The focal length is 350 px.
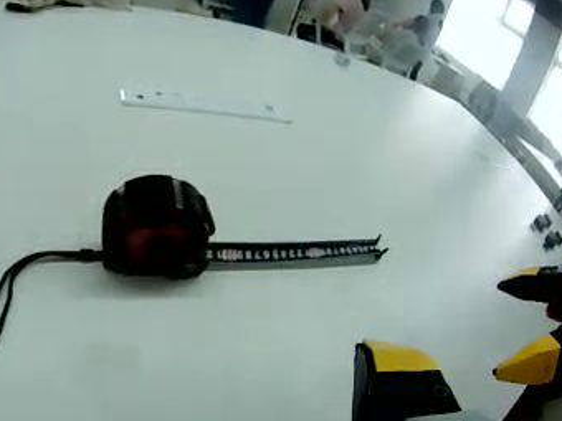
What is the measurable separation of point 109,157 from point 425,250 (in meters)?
0.45

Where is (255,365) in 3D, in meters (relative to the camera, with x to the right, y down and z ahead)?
(-0.014, 0.125, 0.266)

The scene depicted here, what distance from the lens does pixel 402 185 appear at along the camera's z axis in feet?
2.01

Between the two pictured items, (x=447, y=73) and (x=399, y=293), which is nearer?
(x=399, y=293)

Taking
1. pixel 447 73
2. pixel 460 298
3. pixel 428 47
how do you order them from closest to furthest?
1. pixel 460 298
2. pixel 428 47
3. pixel 447 73

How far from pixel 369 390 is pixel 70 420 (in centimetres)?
19.9

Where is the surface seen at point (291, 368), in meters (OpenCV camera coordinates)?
(0.016, 0.133, 0.278)

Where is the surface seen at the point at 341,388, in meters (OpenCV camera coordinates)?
(0.064, 0.156, 0.283)

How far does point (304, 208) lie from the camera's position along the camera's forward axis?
0.44 meters

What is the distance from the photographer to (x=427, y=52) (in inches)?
135.69

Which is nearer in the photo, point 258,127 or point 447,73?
point 258,127

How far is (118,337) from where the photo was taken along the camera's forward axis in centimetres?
23.0

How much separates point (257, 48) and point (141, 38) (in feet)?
1.08

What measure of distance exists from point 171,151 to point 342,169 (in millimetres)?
278

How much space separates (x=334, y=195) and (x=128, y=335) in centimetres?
33.5

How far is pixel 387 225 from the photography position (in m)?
0.49

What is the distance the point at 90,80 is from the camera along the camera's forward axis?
0.46m

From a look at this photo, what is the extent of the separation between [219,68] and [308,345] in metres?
0.57

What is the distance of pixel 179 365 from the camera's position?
238mm

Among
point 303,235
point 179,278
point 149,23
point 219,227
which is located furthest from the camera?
point 149,23

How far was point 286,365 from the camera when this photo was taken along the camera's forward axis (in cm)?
27.8

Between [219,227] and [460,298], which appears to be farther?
[460,298]

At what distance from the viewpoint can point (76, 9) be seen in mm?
678
